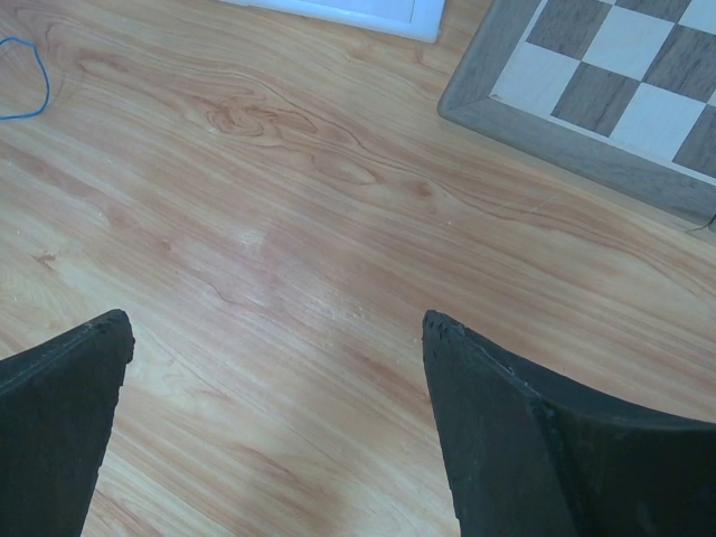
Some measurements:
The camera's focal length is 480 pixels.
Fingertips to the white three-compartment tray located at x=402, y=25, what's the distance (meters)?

0.203

